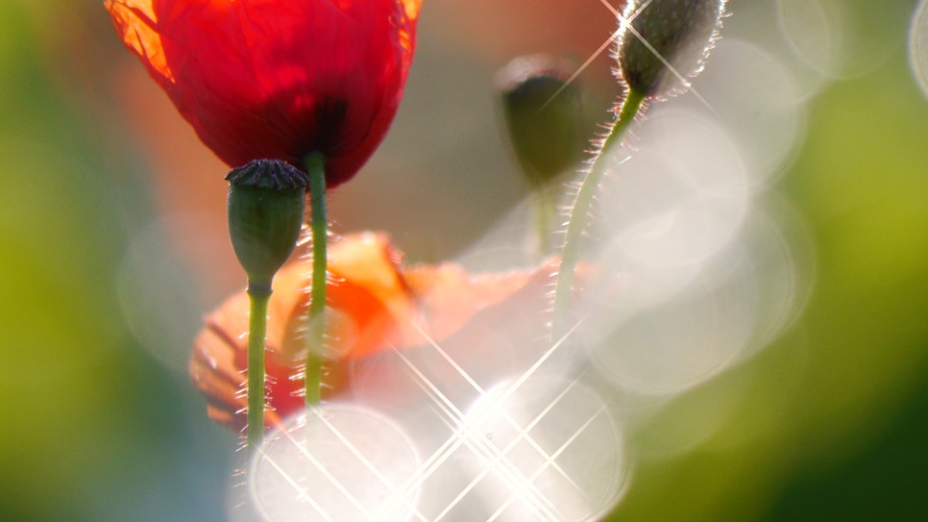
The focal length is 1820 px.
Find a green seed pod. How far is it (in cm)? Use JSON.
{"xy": [672, 11], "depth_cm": 19.5}
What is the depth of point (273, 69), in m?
0.19
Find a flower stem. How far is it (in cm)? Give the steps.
Location: (586, 211)
Edges: (550, 337), (629, 90)
Size in the image = √((629 - 550)² + (337 - 90)²) = 259 px
Real size ≈ 2.6 cm
Depth = focal length · real size / size in the image = 1820 · 2.6 / 259 = 18.3 cm
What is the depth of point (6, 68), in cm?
19.4
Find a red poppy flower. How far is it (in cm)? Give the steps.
Location: (366, 323)
Edges: (191, 361), (550, 285)
Size in the image = √((550 - 191)² + (361 - 285)²) = 367 px
Real size ≈ 4.0 cm
Depth = focal length · real size / size in the image = 1820 · 4.0 / 367 = 19.8 cm
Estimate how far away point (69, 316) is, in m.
0.18
